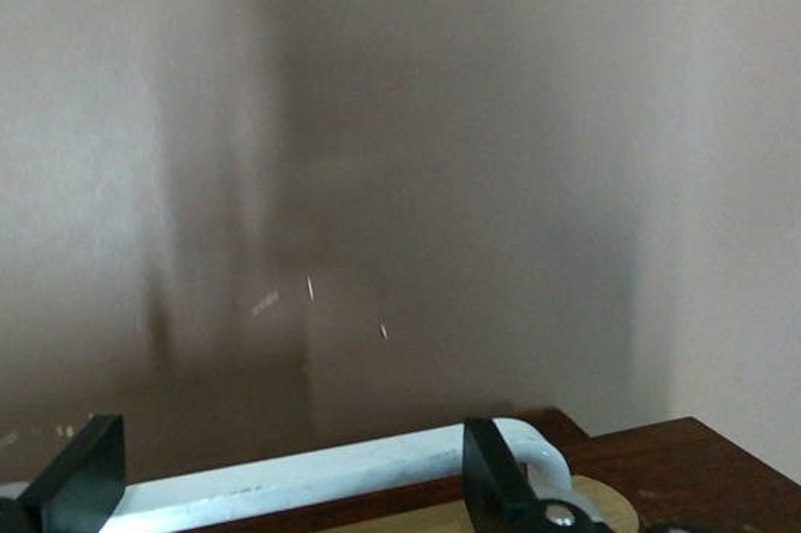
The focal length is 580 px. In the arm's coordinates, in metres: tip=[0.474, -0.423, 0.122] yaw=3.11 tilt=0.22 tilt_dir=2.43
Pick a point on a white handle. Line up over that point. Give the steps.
White handle: pixel (327, 475)
Going straight down, the gripper lands at: (295, 431)
Error right in the picture ≈ 0.006 m
Error up in the picture ≈ -0.005 m
Picture right, in the arm's axes = (cos(yaw), sin(yaw)) = (cos(3.11), sin(3.11)) = (-1.000, 0.032)
Picture up, in the arm's axes = (-sin(yaw), cos(yaw)) = (-0.032, -1.000)
Move = error right × picture right + error up × picture up = 0.006 × (-1.000, 0.032) + (-0.005) × (-0.032, -1.000) = (-0.006, 0.005) m
Goal = tip + move = (0.474, -0.423) + (-0.006, 0.005) = (0.468, -0.418) m
Length of the move = √((-0.006)² + 0.005²) = 0.008 m
Lined up before the move (within 0.02 m)? 0.008 < 0.02, so yes
